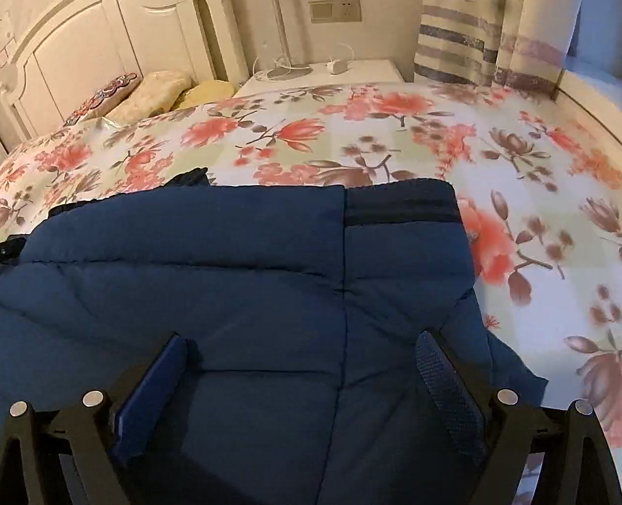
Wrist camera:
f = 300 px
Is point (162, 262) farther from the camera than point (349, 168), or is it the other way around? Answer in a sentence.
Depth comparison of point (162, 262) and point (349, 168): the farther is point (349, 168).
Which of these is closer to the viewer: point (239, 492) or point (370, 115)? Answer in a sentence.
The nearer to the camera, of point (239, 492) and point (370, 115), is point (239, 492).
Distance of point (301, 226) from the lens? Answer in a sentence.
The distance from the camera to point (301, 226) is 13.6 cm.
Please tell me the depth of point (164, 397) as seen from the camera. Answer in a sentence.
From where the picture was taken, point (164, 397) is about 8.8 cm away.
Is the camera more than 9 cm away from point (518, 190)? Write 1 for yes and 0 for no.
1
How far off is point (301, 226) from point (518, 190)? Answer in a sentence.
The distance from point (518, 190) to point (301, 226) is 19.5 cm.
